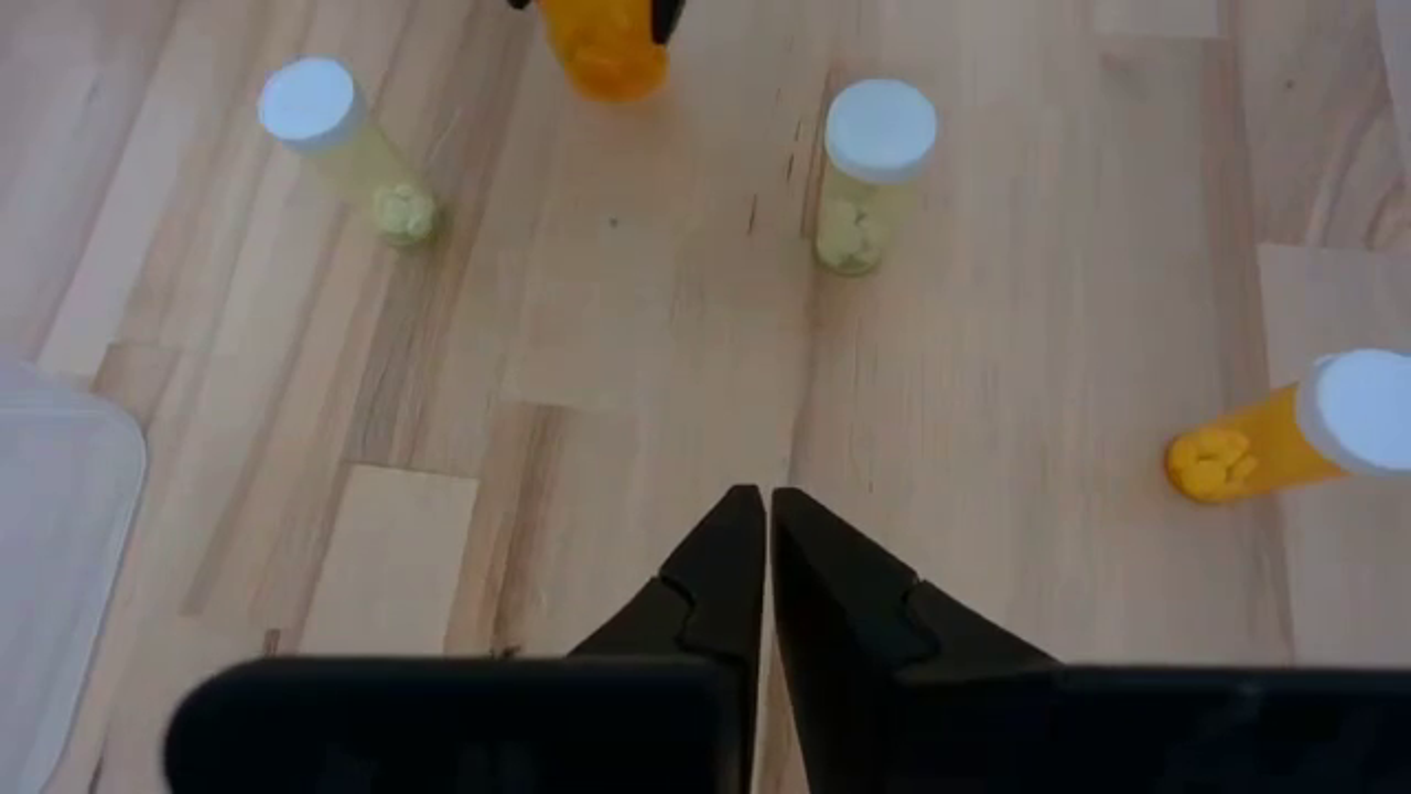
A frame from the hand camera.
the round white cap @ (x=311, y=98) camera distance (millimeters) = 186
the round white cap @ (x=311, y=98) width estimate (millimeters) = 25
